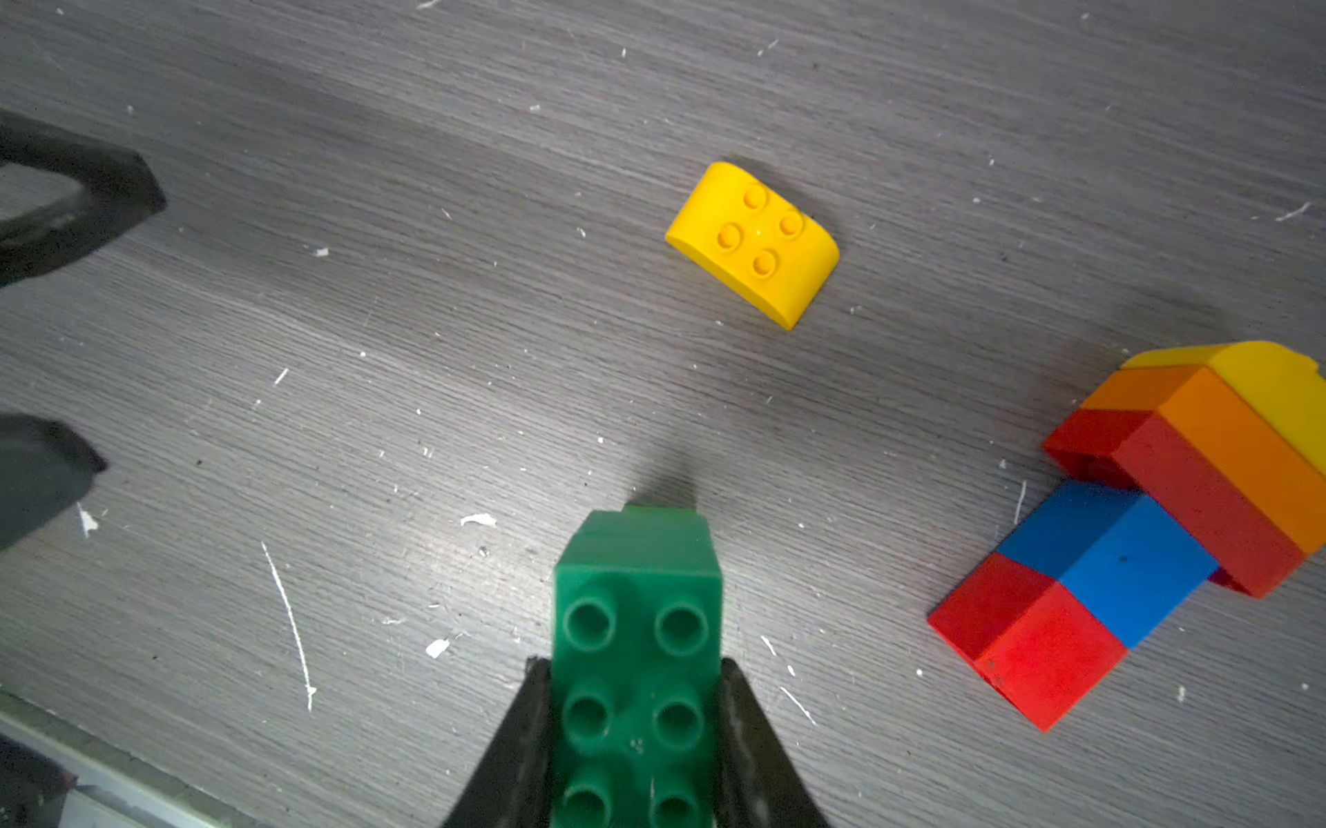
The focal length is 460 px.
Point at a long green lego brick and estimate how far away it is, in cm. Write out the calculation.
Position in the image: (637, 579)
Edge pixels: (552, 666), (719, 670)
Apparent size = √((719 - 552)² + (670 - 666)²) = 167 px
Physical size ≈ 3.0 cm
Depth = focal length × physical size / apparent size = 460 × 3.0 / 167 = 8.3 cm
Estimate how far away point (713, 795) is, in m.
0.083
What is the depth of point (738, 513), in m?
0.193
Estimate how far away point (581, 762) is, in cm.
8.3
